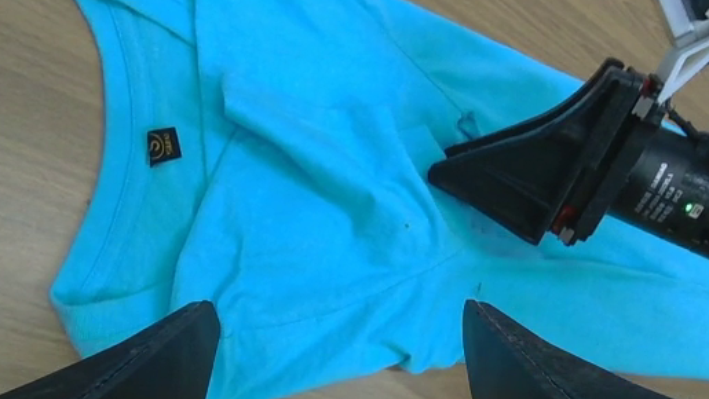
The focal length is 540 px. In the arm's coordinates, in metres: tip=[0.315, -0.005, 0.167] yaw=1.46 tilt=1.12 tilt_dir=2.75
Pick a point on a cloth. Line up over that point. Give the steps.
Cloth: at (311, 91)
Spot straight below the gripper: (204, 326)
Error right in the image: about 0.055 m
Error up in the image: about 0.140 m
Image right, in the arm's axes = (cos(yaw), sin(yaw)) = (cos(1.46), sin(1.46)) = (0.111, 0.994)
Image up, in the arm's axes = (-sin(yaw), cos(yaw)) = (-0.994, 0.111)
Move = error right * image right + error up * image up = 0.055 * (0.111, 0.994) + 0.140 * (-0.994, 0.111) = (-0.133, 0.070) m
New position = tip + move = (0.315, -0.005) + (-0.133, 0.070) = (0.182, 0.065) m
Distance to move = sqrt((-0.133)^2 + 0.070^2) = 0.150 m
Lined up to begin with (within 0.02 m)? 0.150 >= 0.02, so no
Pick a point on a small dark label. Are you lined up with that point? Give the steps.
Small dark label: at (165, 149)
Spot straight below the gripper: (204, 326)
Error right in the image: about -0.026 m
Error up in the image: about 0.090 m
Image right, in the arm's axes = (cos(yaw), sin(yaw)) = (cos(1.46), sin(1.46)) = (0.111, 0.994)
Image up, in the arm's axes = (-sin(yaw), cos(yaw)) = (-0.994, 0.111)
Move = error right * image right + error up * image up = -0.026 * (0.111, 0.994) + 0.090 * (-0.994, 0.111) = (-0.092, -0.016) m
New position = tip + move = (0.315, -0.005) + (-0.092, -0.016) = (0.223, -0.021) m
Distance to move = sqrt((-0.092)^2 + (-0.016)^2) = 0.093 m
Lined up (within 0.02 m)? 0.093 >= 0.02, so no
